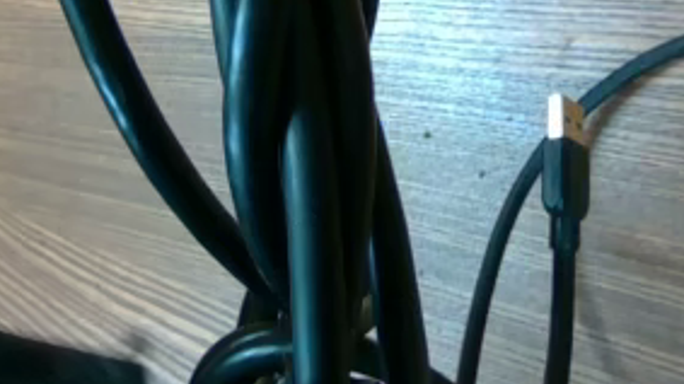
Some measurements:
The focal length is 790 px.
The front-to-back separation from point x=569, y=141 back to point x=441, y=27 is 5.0 cm.
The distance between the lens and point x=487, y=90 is 27.7 cm.
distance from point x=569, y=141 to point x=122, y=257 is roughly 24.9 cm
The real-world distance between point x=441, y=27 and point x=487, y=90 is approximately 3.1 cm.
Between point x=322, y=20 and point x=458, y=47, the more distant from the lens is point x=458, y=47.
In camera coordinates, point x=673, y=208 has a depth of 24.0 cm.
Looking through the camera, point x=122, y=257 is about 40.3 cm away.
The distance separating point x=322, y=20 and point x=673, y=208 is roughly 18.7 cm.
